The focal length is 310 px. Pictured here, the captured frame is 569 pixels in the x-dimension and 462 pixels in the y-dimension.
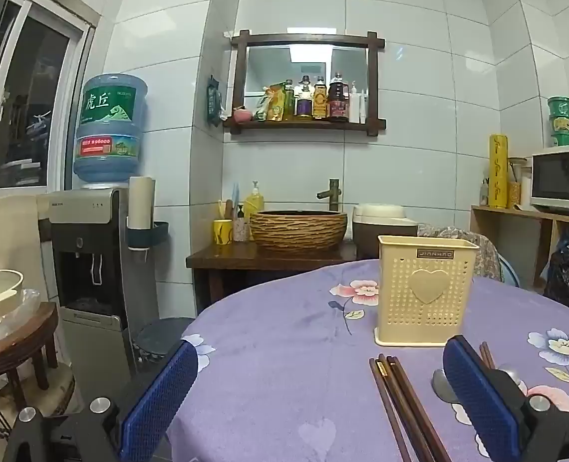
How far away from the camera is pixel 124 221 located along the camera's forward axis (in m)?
0.90

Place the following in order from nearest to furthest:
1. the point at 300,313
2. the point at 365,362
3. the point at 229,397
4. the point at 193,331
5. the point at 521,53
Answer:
the point at 229,397
the point at 365,362
the point at 193,331
the point at 300,313
the point at 521,53

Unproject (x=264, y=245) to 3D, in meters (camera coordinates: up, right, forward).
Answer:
(-0.052, -0.075, 1.134)

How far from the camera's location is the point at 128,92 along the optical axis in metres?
0.89

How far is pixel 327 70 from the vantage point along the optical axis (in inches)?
54.89

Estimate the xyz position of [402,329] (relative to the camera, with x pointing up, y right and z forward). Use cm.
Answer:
(-14.1, 16.8, 40.1)

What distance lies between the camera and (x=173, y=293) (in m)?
1.15

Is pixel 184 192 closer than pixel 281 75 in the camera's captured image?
Yes

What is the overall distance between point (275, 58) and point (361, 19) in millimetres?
521

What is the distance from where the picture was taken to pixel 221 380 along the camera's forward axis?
1.079ft

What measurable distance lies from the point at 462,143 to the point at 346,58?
753 millimetres

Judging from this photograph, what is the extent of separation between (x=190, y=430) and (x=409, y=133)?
4.972ft

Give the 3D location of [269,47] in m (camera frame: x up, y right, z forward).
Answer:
(0.966, -0.103, 1.403)

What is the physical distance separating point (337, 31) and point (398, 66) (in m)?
0.37

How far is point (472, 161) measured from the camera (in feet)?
4.49

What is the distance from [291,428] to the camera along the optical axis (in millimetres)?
249

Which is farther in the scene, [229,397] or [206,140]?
[206,140]

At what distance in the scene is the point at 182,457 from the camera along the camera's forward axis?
0.23 metres

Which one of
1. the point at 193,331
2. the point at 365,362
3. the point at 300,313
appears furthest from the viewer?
the point at 300,313

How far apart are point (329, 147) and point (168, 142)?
0.75 m

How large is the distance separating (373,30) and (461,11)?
0.62m

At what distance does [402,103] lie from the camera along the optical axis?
137.5 cm

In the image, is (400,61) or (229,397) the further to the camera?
(400,61)
